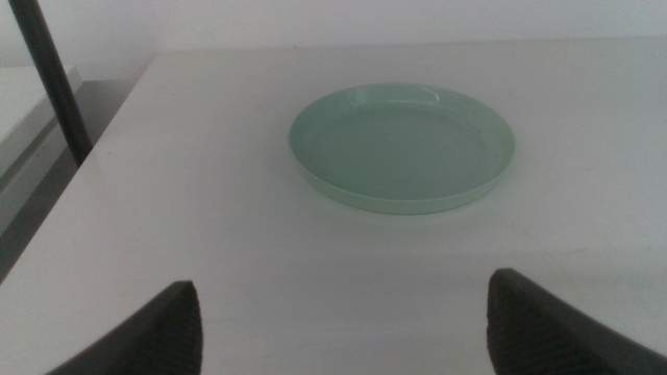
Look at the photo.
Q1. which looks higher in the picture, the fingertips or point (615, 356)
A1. The fingertips.

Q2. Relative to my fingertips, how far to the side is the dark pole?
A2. 228 millimeters to the left.

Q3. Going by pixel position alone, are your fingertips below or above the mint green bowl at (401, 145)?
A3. Below.

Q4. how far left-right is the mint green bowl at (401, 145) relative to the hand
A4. 57 millimeters to the right.

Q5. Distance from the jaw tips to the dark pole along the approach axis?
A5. About 296 millimeters.

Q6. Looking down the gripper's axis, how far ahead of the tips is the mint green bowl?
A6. About 301 millimeters.

